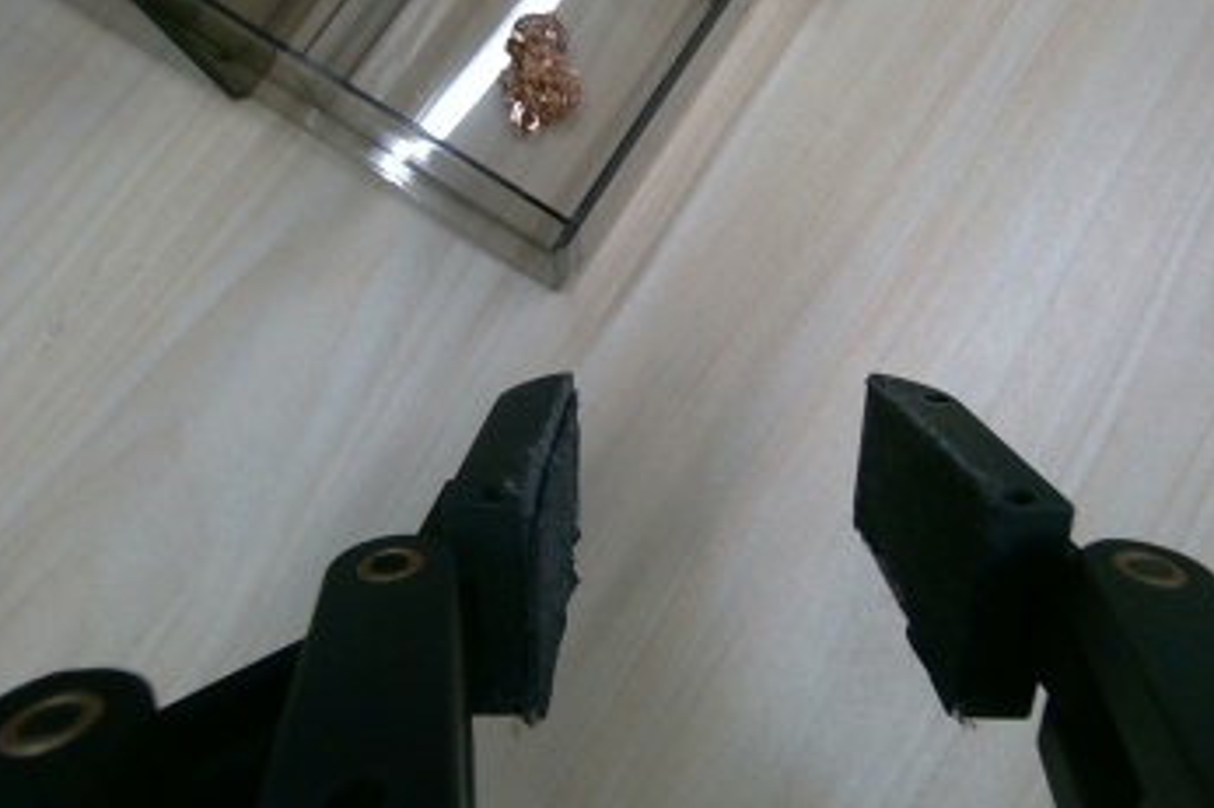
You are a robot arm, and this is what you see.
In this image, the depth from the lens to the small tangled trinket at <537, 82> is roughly 169 mm.
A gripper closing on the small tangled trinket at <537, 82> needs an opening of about 15 mm.
